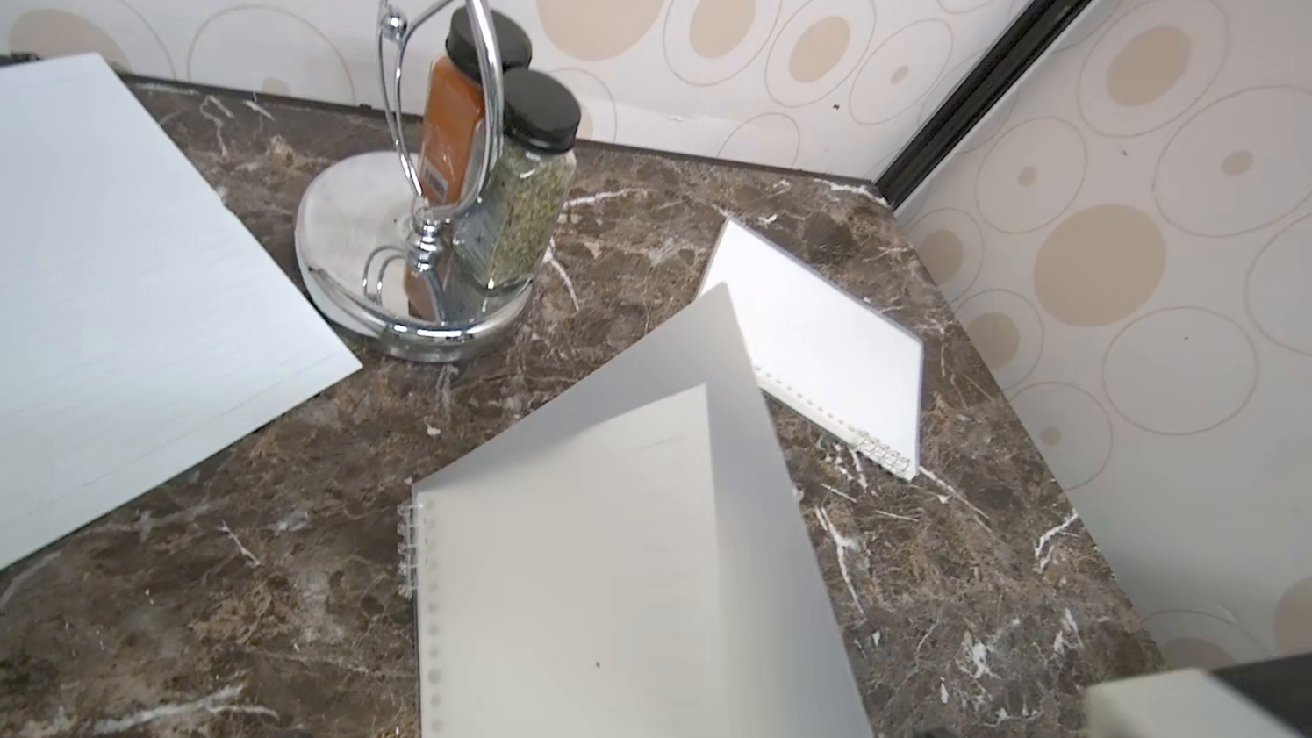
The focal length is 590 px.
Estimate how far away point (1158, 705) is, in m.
0.10
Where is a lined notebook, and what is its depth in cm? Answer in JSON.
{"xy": [39, 326], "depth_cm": 27.6}
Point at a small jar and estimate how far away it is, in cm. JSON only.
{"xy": [502, 238], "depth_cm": 32.3}
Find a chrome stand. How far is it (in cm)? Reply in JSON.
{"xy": [373, 230], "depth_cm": 35.1}
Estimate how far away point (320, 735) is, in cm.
24.4
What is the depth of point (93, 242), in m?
0.30
